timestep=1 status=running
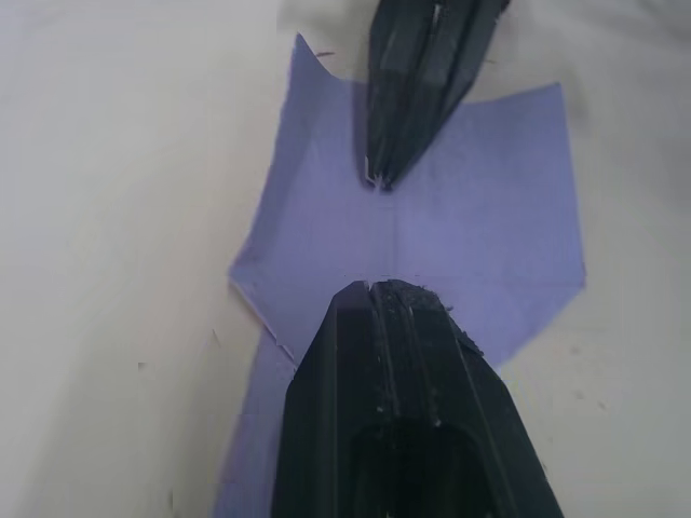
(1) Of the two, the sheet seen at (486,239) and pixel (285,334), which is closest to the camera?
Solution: Pixel (285,334) is in front.
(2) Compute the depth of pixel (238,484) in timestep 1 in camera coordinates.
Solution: It's roughly 3.4 inches from the lens.
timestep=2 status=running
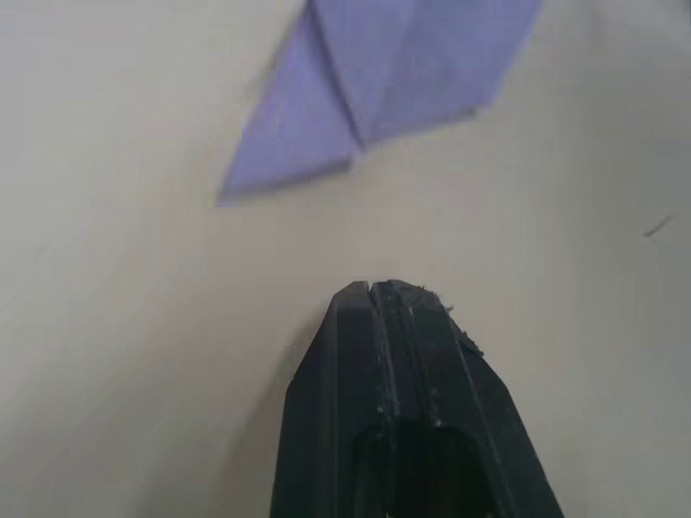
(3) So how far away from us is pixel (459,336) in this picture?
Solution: Estimated at 2.8 inches.
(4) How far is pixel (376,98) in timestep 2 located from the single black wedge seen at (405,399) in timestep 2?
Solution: 3.5 inches or so.
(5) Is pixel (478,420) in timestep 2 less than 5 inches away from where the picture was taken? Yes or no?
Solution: yes
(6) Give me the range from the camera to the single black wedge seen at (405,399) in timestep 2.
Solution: Estimated at 2.3 inches.
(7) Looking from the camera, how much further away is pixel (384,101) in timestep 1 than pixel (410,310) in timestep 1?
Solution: It's 1.8 inches farther away.
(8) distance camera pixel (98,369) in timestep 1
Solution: Its depth is about 3.8 inches.
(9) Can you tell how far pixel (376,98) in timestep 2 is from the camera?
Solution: I'd say 4.8 inches.
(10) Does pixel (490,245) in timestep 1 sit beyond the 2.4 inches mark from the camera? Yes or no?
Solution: yes
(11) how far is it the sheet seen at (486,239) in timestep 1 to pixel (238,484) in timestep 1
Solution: That's roughly 3.4 inches.
